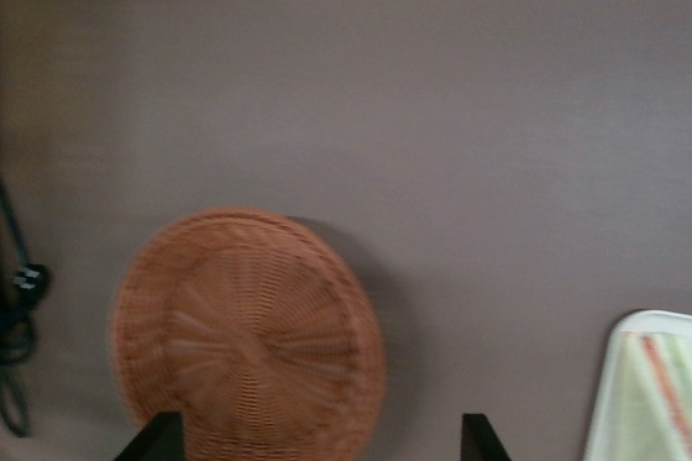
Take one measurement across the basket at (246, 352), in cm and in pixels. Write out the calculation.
Physical span ≈ 29.0 cm
Edges: (148, 242), (351, 460)
Span in pixels = √((351 - 148)² + (460 - 242)²) = 298 px
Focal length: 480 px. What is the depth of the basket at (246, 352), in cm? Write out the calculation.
Depth = focal length · physical span / span in pixels = 480 · 29.0 / 298 = 46.7 cm
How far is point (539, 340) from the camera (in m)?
0.446
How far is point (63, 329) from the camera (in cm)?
58.7
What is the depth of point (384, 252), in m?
0.474
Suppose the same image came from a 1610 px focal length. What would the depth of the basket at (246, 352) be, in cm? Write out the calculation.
Depth = focal length · physical span / span in pixels = 1610 · 29.0 / 298 = 156.7 cm
